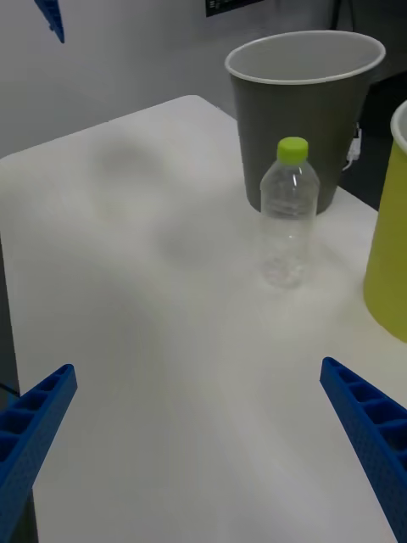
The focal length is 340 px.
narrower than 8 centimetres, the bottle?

yes

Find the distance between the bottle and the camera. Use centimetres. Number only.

38.9

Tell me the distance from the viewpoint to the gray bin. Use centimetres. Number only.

41.3

